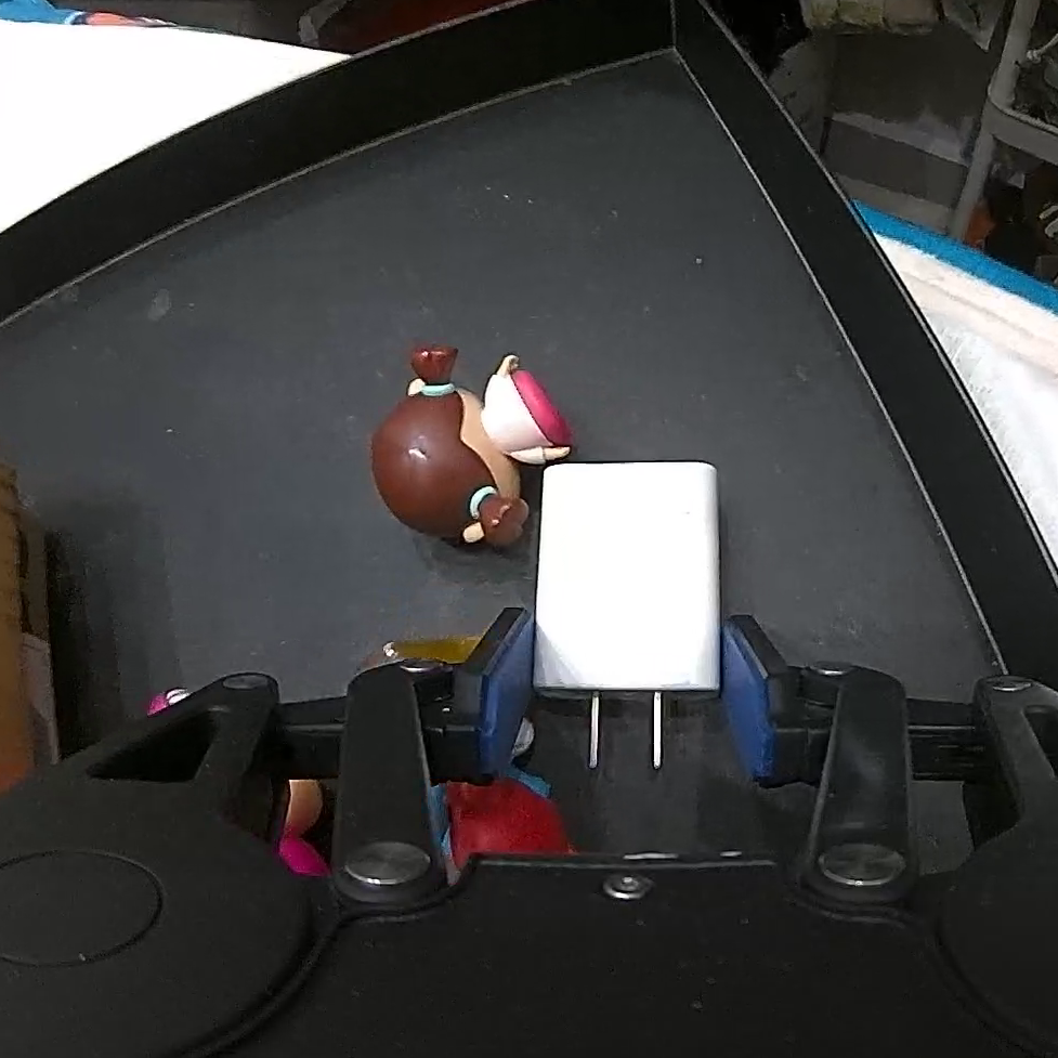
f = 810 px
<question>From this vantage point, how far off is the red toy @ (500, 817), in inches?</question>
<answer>4.8 inches</answer>
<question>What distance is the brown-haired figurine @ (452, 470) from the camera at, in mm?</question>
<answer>160 millimeters</answer>
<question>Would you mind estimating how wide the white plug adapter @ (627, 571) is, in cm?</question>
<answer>3.1 centimeters</answer>
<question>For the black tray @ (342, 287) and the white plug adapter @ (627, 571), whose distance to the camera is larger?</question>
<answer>the black tray</answer>
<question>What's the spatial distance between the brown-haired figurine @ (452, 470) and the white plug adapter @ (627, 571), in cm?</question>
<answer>4.6 centimeters</answer>
